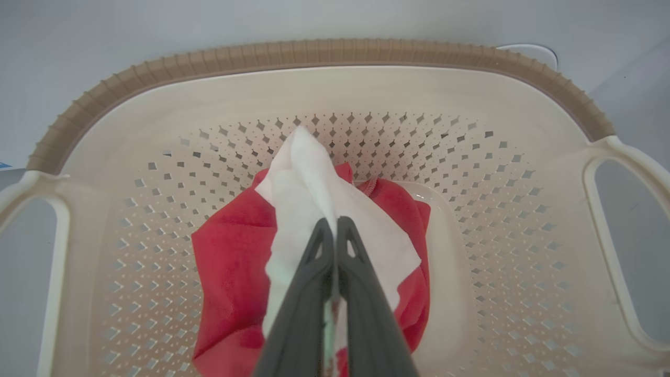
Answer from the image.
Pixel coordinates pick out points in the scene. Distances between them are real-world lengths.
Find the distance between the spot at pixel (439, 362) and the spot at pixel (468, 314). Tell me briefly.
The distance is about 64 mm.
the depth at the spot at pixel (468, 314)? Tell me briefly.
Roughly 300 mm from the viewpoint.
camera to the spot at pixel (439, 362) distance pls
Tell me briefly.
It's roughly 286 mm from the lens.
